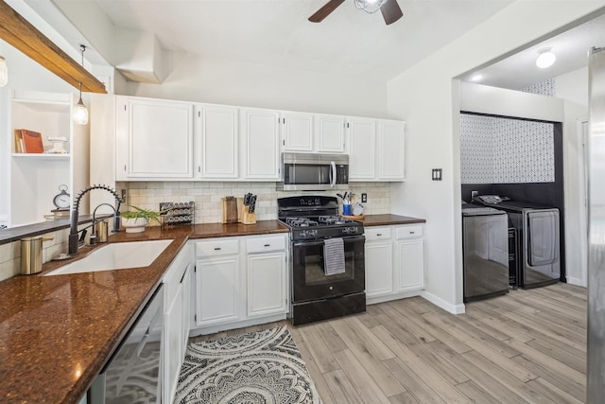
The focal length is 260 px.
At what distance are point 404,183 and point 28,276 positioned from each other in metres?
3.44

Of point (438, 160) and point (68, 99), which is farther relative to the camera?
point (438, 160)

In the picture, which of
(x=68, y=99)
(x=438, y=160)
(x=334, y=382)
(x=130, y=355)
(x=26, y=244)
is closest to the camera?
(x=130, y=355)

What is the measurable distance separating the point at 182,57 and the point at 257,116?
1.07 meters

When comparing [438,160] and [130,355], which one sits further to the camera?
[438,160]

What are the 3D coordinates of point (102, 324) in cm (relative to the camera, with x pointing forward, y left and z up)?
(79, 60, -37)

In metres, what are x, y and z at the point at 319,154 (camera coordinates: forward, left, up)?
(2.93, -0.19, 0.53)

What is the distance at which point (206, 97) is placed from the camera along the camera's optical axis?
2916 millimetres

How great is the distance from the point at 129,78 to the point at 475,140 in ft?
14.6

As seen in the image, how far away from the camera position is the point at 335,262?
8.34 ft

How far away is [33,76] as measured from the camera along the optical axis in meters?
2.40

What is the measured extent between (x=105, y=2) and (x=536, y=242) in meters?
5.17

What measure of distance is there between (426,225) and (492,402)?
176 centimetres

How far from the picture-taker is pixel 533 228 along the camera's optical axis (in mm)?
3359

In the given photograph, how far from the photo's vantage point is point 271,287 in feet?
8.13

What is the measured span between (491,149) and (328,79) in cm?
269

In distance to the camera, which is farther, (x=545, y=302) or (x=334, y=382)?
(x=545, y=302)

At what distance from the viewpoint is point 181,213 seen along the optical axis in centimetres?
265

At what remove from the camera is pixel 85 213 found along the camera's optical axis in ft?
7.75

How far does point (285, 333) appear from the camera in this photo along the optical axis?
7.68 feet

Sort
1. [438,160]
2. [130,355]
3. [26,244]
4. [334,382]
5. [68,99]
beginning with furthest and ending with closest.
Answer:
[438,160] > [68,99] > [334,382] > [26,244] > [130,355]

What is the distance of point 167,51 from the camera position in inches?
110

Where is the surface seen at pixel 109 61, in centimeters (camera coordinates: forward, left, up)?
(229, 169, 123)
